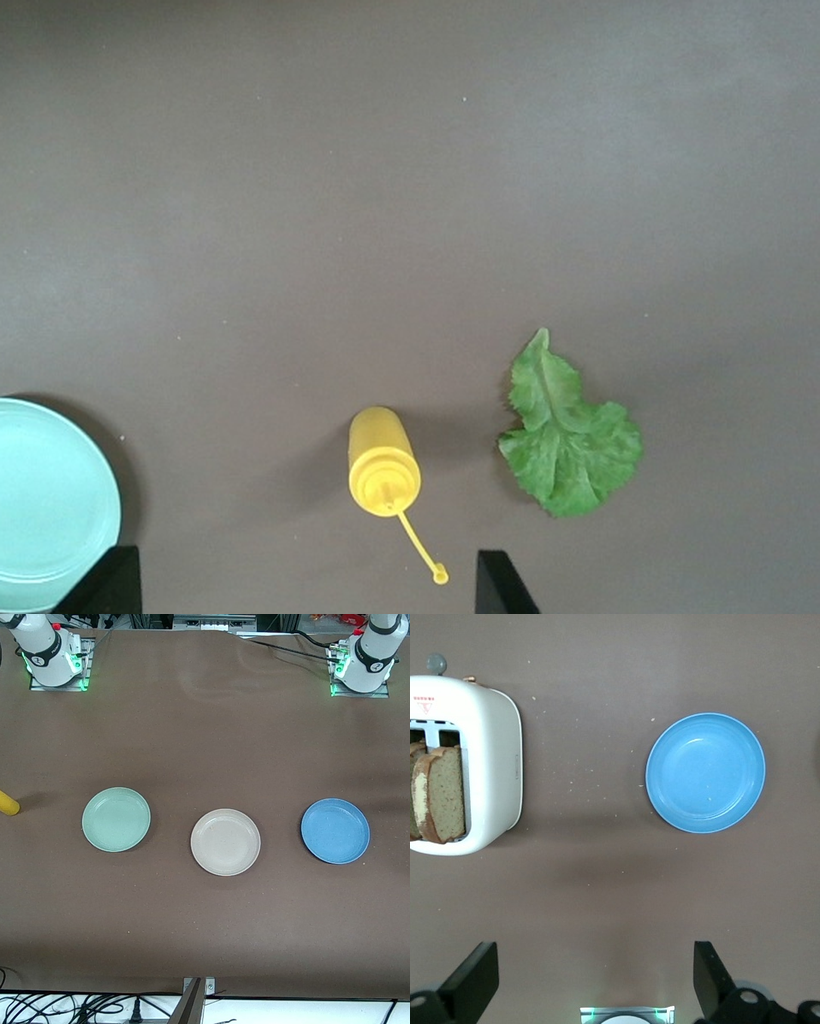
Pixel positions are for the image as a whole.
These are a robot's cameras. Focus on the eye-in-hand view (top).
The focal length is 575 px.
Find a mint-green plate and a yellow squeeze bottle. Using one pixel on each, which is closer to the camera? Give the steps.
Mint-green plate: pixel (5, 501), depth ≈ 51.8 cm
Yellow squeeze bottle: pixel (383, 460), depth ≈ 37.3 cm
Compare the depths: 37.3 < 51.8
Answer: yellow squeeze bottle
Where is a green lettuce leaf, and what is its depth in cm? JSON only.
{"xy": [563, 435], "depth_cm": 51.0}
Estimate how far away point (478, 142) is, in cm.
48.3
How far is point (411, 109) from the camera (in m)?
0.48
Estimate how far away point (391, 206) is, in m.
0.49
